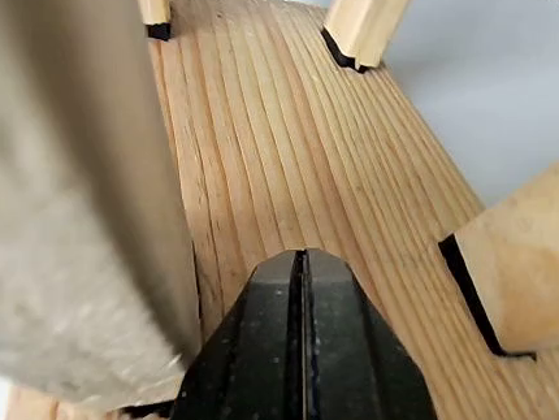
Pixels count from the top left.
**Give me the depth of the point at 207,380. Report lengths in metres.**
around 0.060 metres

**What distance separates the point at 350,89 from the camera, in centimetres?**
around 19.2 centimetres

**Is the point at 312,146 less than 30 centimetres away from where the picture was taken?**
yep

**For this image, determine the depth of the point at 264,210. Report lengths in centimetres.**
around 12.4 centimetres

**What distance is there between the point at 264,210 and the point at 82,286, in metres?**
around 0.074 metres

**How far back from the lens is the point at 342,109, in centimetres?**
around 17.6 centimetres

